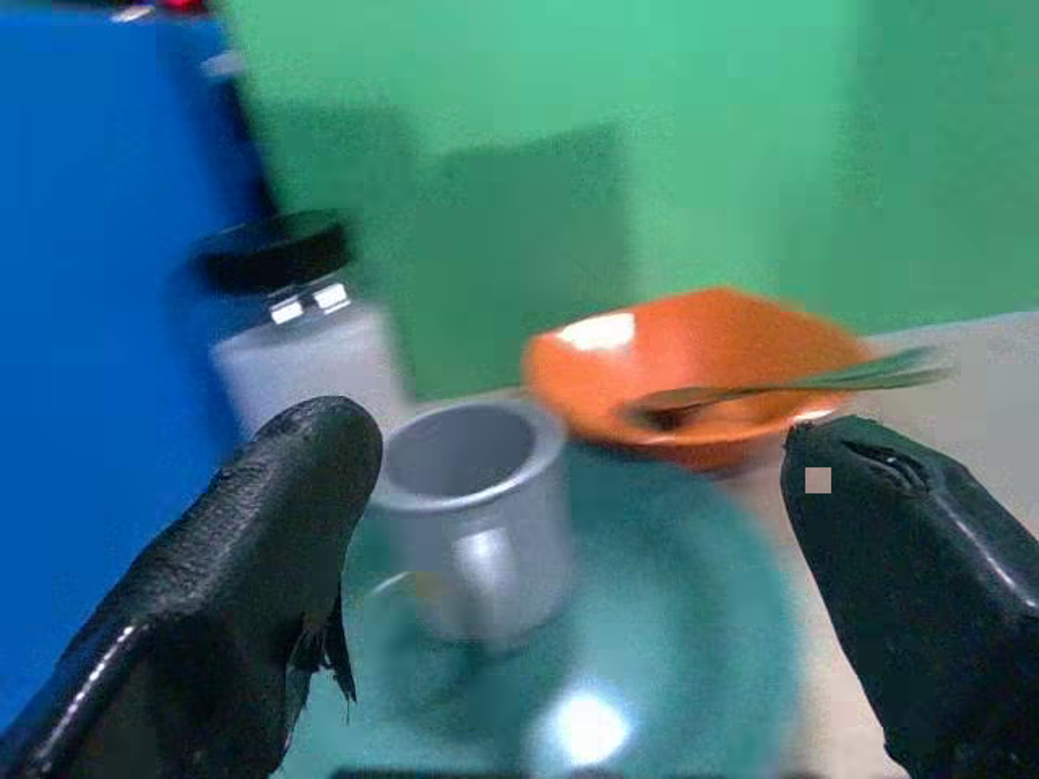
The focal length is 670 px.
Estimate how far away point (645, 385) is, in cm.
45.4
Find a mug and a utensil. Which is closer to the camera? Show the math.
Mug: pixel (471, 499), depth ≈ 24.6 cm
Utensil: pixel (666, 409), depth ≈ 41.6 cm
Compare the depths: 24.6 < 41.6
Answer: mug
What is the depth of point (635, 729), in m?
0.239
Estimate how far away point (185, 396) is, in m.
0.394
